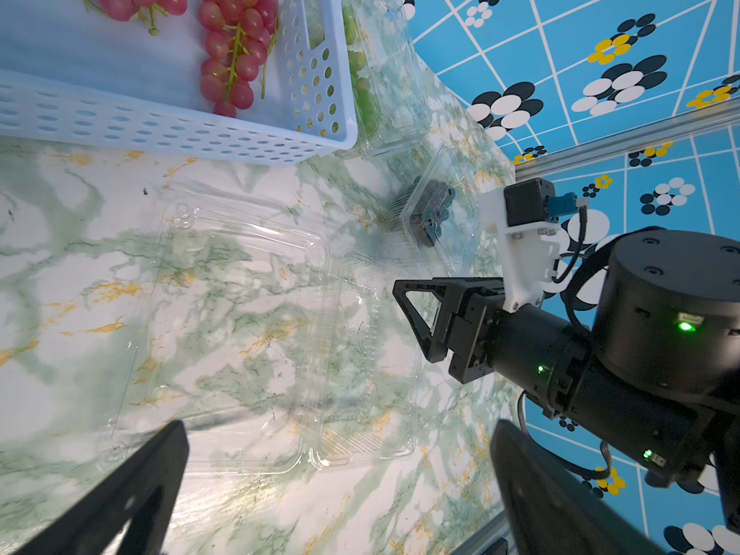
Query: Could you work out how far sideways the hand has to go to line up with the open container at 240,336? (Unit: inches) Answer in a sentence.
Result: To be in line with the open container at 240,336, the fingertips should slide 3.1 inches to the left.
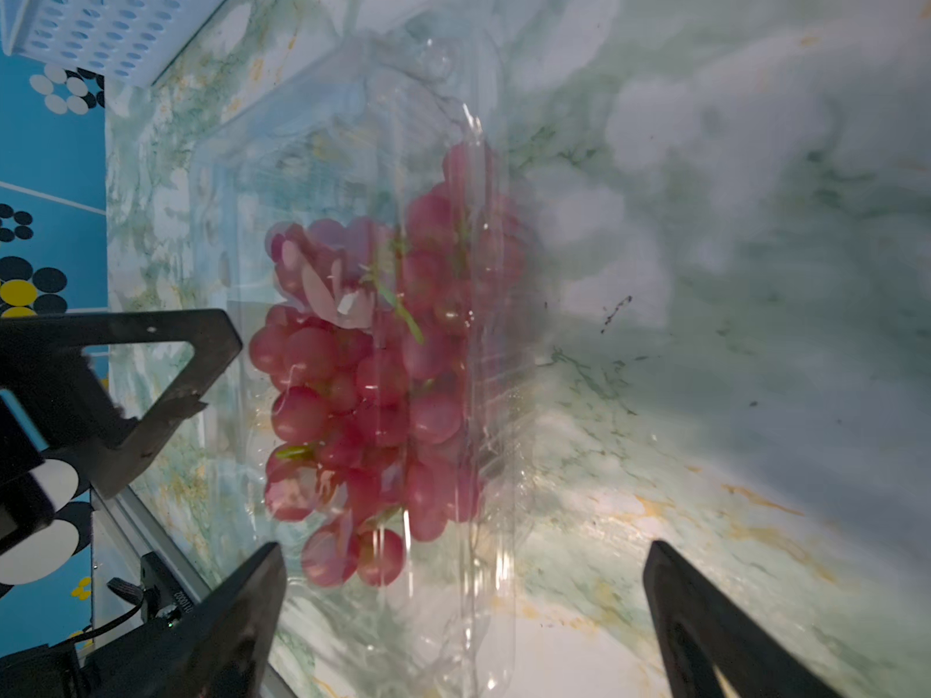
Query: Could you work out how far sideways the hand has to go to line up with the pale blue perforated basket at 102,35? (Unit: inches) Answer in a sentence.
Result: To be in line with the pale blue perforated basket at 102,35, the fingertips should slide 9.9 inches to the left.
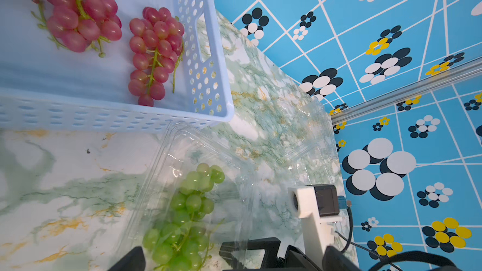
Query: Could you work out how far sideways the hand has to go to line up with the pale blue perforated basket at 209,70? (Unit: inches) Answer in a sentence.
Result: To be in line with the pale blue perforated basket at 209,70, the fingertips should slide 1.1 inches to the left.
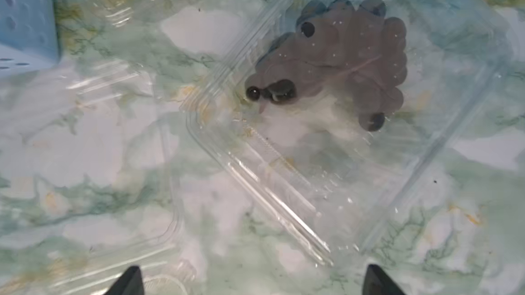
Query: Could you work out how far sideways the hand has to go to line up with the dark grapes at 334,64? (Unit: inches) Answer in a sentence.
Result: To be in line with the dark grapes at 334,64, the fingertips should slide 2.2 inches to the right.
